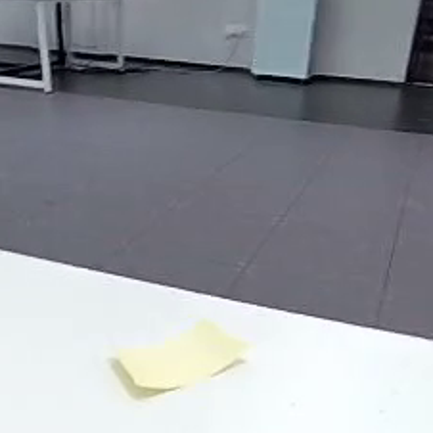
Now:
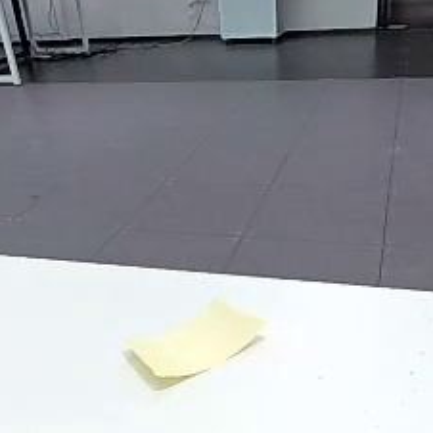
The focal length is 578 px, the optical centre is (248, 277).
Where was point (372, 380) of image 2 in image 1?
[345, 413]
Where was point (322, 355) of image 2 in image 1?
[302, 383]
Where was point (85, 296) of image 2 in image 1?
[83, 297]
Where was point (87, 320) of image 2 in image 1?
[81, 321]
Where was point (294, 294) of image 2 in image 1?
[283, 322]
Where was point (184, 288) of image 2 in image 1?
[180, 303]
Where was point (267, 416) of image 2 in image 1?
out of view
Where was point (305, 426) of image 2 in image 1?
out of view
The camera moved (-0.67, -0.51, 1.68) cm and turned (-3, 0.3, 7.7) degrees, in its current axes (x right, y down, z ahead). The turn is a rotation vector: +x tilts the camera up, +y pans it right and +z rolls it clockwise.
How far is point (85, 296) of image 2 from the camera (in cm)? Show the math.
In image 1: (83, 297)
Lens distortion: small
Without the rotation = (83, 297) rotated by (3, -0.3, -7.7) degrees = (82, 289)
Disparity in y = 289 - 296 = -7 px, too small to triangulate
Estimated depth ≈ 48.5 cm
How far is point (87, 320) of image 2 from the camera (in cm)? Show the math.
In image 1: (81, 321)
Lens distortion: small
Without the rotation = (81, 321) rotated by (3, -0.3, -7.7) degrees = (84, 313)
Disparity in y = 313 - 320 = -7 px, too small to triangulate
Estimated depth ≈ 45.1 cm
